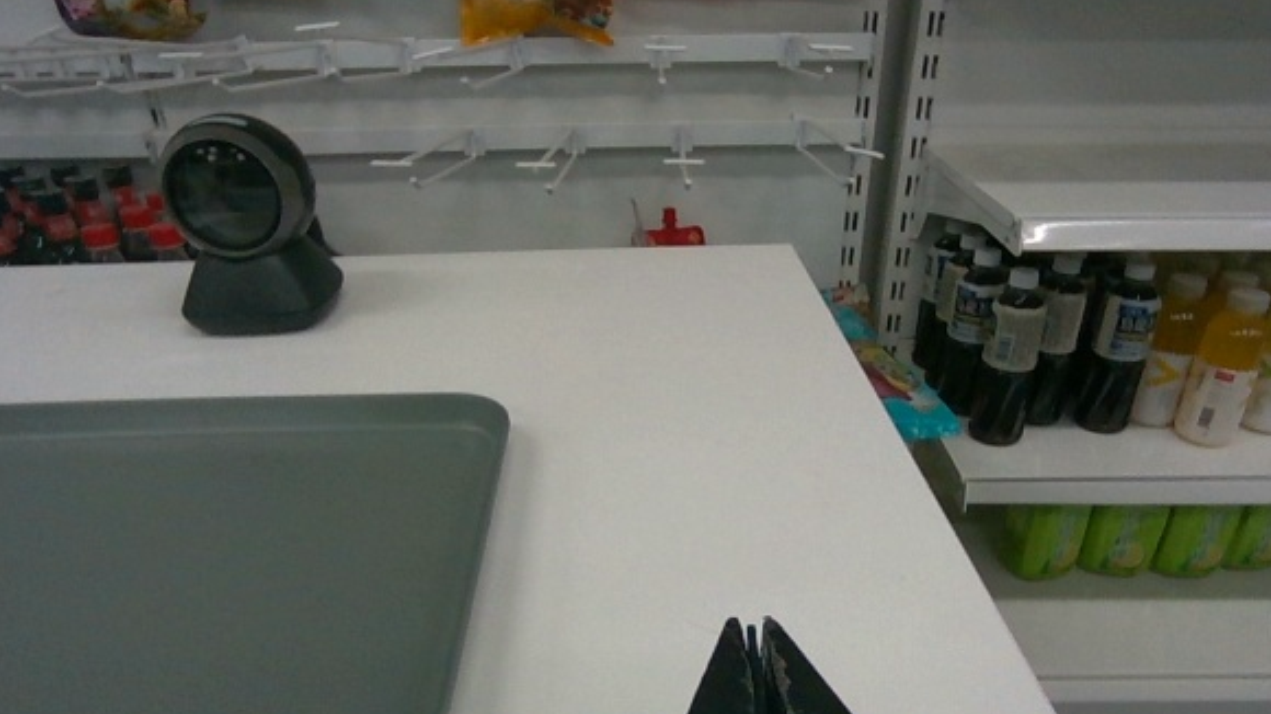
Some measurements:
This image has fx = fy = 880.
[request] Give the true size of the black barcode scanner along its longest axis. In centimetres, please.
[reply] 13.9cm
[request] Grasp planning: width of the black barcode scanner? In centimetres, please.
[reply] 8.3cm
